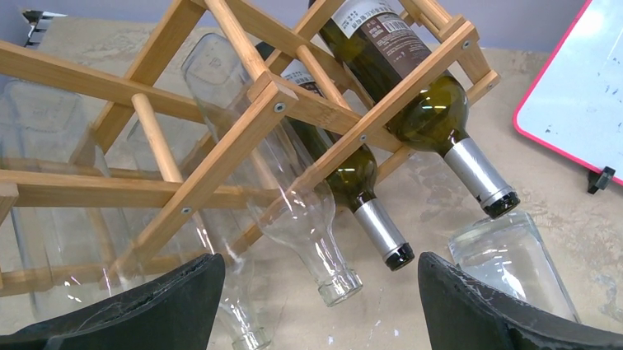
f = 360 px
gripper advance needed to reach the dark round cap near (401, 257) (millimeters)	102
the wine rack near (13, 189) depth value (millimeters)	167
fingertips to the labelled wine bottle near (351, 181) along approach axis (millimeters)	167
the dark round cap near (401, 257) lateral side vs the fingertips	right
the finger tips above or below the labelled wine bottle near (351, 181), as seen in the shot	below
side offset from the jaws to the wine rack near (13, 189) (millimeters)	left 147
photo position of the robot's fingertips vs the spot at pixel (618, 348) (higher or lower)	higher
